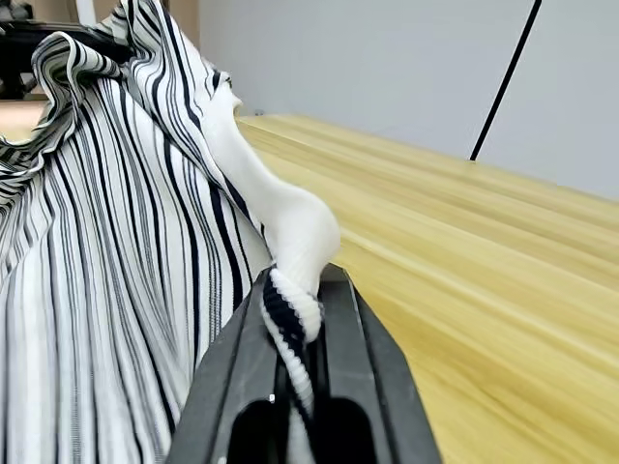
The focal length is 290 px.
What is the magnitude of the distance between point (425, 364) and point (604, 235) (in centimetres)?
45.0

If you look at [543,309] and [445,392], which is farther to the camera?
[543,309]

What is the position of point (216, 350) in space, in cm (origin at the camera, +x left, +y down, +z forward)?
(1.9, 2.2, 6.3)

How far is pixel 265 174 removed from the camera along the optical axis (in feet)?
0.293

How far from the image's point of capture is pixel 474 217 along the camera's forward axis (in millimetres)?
444

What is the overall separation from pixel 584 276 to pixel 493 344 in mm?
204

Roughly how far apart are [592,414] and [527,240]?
0.874 ft

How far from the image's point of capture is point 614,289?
31.9 centimetres

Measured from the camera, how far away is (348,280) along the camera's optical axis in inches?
2.87

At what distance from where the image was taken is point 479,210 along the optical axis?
0.468 metres

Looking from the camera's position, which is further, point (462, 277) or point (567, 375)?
point (462, 277)

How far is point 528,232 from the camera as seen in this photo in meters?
0.417

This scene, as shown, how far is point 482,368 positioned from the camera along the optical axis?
8.30 inches

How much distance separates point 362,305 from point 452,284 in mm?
262

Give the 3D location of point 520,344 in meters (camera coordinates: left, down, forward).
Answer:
(-0.171, 0.077, 0.235)

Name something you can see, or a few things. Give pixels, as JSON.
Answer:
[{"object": "white ribbed collar", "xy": [291, 243]}]

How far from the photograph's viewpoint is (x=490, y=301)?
0.915 ft

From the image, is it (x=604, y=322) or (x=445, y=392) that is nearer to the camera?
(x=445, y=392)
